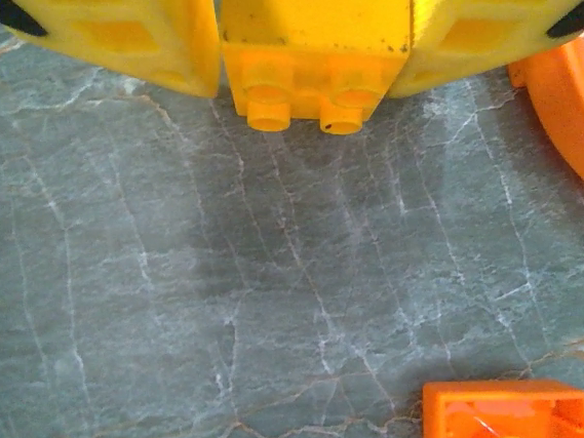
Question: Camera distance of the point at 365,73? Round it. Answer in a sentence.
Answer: I'd say 7 centimetres.

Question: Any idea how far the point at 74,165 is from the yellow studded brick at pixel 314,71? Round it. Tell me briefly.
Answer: 6 centimetres

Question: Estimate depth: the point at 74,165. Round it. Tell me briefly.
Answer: Depth: 9 centimetres.

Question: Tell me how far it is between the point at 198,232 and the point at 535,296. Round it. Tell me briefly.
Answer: Estimated: 8 centimetres.

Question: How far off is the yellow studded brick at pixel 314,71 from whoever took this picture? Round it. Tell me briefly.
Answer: 7 centimetres from the camera.

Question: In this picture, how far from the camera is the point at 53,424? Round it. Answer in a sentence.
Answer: The point at 53,424 sits about 9 centimetres away.

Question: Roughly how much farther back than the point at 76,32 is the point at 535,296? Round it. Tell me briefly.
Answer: About 3 centimetres.

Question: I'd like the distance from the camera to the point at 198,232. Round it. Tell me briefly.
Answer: Looks like 9 centimetres.

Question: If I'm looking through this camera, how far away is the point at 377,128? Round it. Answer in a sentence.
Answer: It's 10 centimetres away.

